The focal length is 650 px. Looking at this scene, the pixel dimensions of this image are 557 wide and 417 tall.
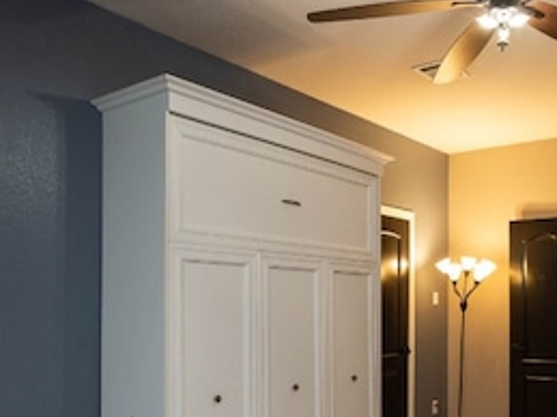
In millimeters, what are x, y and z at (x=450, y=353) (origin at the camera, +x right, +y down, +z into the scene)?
(1549, 1301, 5545)

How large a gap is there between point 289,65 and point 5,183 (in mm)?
1749

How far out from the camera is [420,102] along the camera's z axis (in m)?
4.53

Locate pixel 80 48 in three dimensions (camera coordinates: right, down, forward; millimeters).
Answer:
(-893, -724, 3398)

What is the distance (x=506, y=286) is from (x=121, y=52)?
3.55 m

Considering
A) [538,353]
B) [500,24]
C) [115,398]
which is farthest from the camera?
[538,353]

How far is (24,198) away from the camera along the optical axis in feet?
10.2

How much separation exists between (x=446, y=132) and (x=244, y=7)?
2.41m

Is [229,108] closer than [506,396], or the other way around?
[229,108]

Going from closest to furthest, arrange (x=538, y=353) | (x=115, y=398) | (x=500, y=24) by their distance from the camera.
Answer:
(x=500, y=24)
(x=115, y=398)
(x=538, y=353)

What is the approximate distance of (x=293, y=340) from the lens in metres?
3.46

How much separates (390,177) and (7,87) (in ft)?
9.62

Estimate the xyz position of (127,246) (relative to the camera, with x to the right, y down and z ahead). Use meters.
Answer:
(-0.67, 0.19, 3.14)

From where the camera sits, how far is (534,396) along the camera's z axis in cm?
494

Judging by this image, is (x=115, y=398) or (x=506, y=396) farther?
(x=506, y=396)

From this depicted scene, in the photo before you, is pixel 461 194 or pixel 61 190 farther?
pixel 461 194

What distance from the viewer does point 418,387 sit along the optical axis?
5205mm

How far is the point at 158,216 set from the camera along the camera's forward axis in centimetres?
301

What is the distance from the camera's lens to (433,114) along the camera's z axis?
478cm

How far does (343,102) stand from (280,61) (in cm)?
80

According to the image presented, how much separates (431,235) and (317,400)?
2.47 metres

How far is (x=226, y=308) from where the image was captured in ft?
10.4

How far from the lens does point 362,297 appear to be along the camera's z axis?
3934mm
